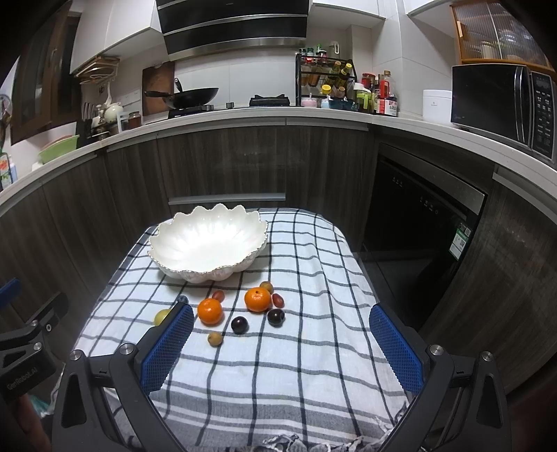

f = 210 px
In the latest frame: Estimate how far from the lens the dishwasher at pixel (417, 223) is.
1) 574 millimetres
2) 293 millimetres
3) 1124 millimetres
1
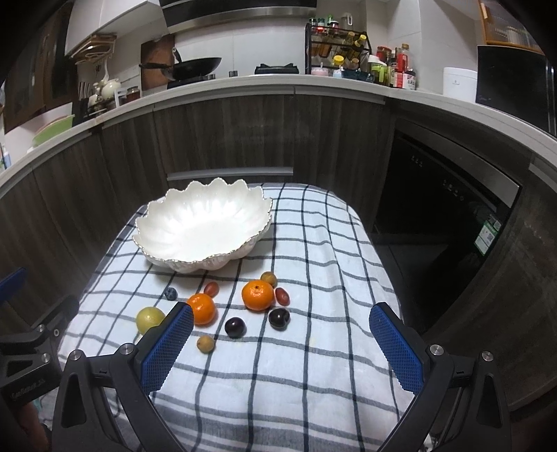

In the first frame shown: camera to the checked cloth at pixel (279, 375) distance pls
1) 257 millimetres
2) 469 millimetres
1
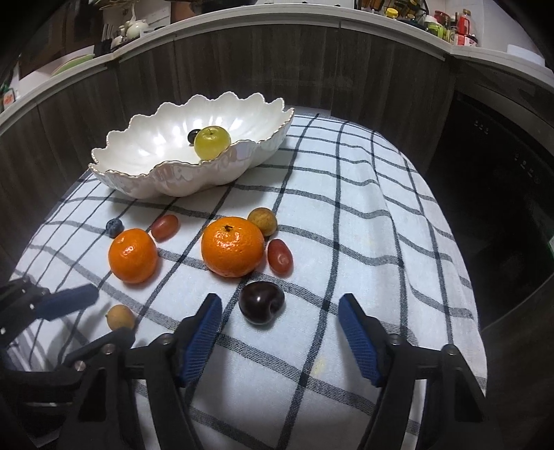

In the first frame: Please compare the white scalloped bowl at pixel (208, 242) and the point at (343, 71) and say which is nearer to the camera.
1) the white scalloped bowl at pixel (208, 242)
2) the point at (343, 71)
1
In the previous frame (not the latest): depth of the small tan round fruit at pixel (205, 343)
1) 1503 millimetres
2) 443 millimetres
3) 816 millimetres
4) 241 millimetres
4
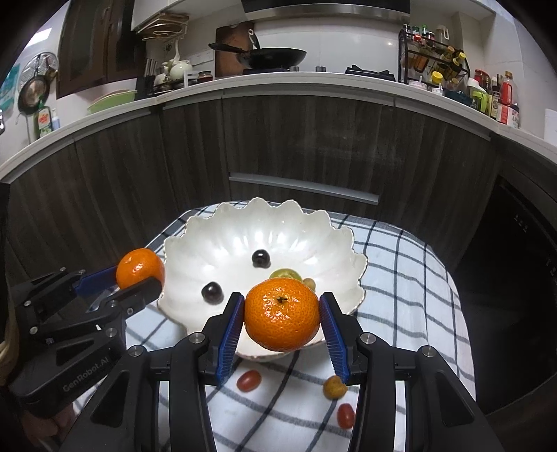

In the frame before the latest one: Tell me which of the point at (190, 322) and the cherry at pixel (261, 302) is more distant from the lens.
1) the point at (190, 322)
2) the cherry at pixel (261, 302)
2
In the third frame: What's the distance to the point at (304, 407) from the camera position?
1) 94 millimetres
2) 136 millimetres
1
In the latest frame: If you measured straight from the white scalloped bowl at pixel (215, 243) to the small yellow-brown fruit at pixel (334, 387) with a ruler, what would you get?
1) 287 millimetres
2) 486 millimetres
1
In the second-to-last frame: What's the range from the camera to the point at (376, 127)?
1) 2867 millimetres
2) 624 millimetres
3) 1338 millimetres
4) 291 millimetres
2
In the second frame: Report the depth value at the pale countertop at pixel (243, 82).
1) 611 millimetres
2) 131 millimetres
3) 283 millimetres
1
